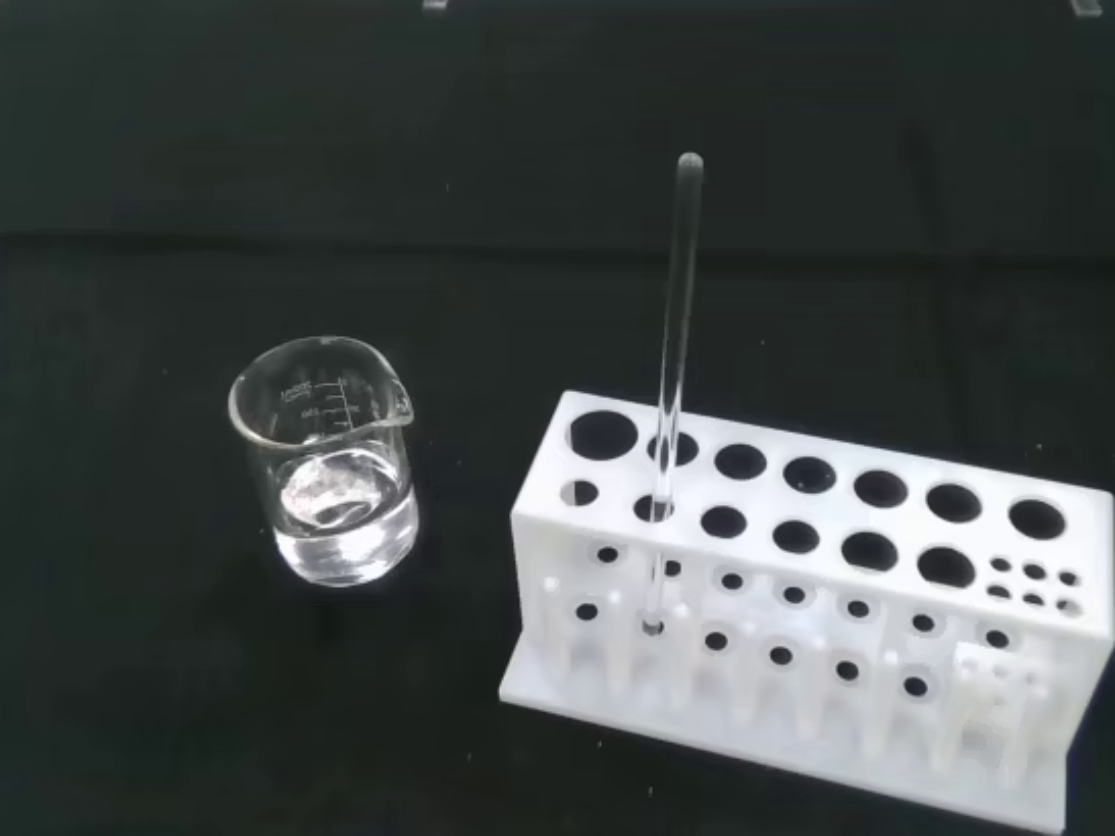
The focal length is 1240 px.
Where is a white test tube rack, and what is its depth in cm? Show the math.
Pixel: (802, 612)
Opposite edges: (512, 530), (1103, 669)
Size in the image = √((1103 - 512)² + (669 - 530)²) = 607 px
Real size ≈ 22.7 cm
Depth = focal length × real size / size in the image = 1240 × 22.7 / 607 = 46.4 cm
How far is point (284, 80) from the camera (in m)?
0.877
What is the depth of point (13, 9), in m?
0.950
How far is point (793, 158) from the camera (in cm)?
80.8
